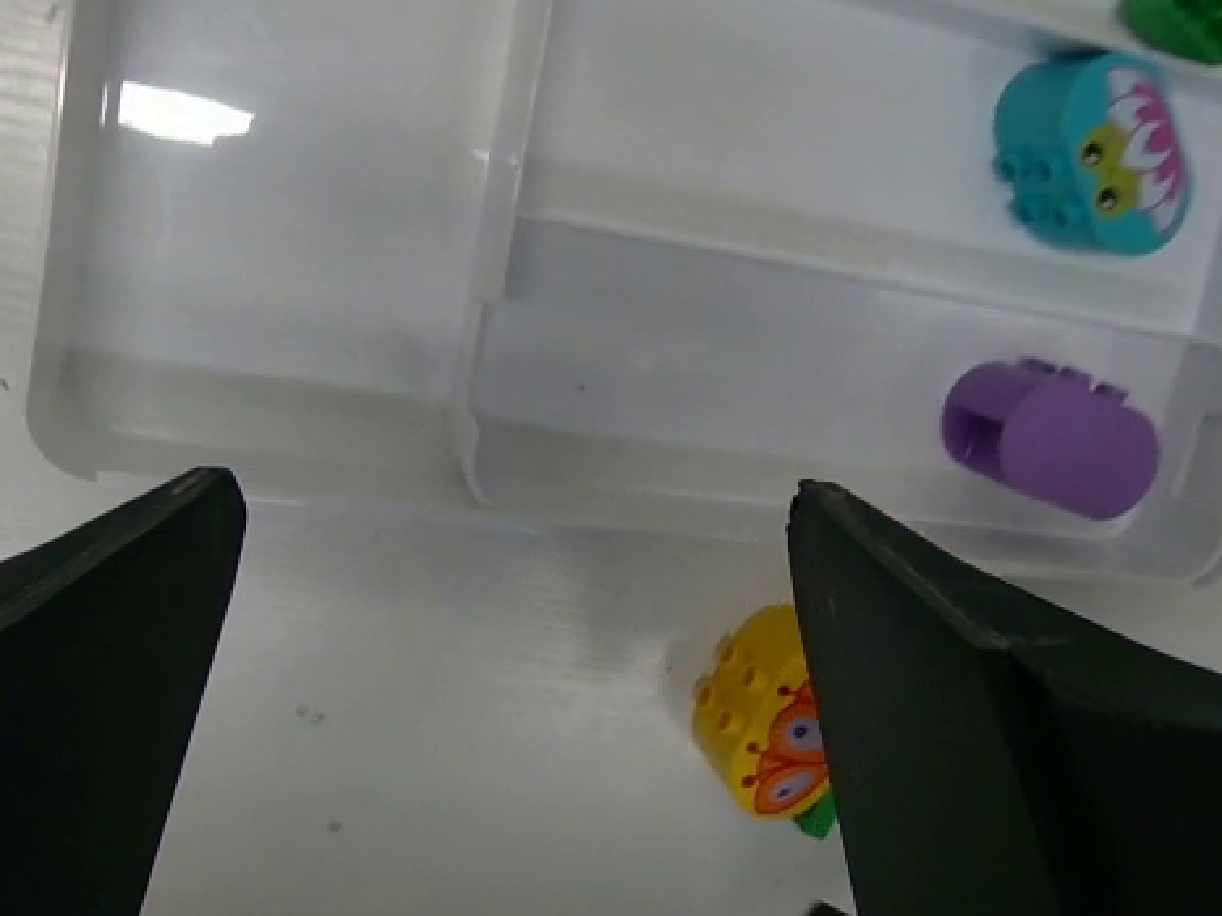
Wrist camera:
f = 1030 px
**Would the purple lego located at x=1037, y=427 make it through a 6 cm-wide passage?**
yes

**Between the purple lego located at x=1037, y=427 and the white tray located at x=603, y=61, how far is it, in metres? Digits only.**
0.175

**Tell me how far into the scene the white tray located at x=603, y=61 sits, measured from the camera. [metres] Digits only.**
0.294

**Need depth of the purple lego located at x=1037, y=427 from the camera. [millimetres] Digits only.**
319

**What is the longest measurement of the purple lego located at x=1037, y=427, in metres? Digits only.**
0.069

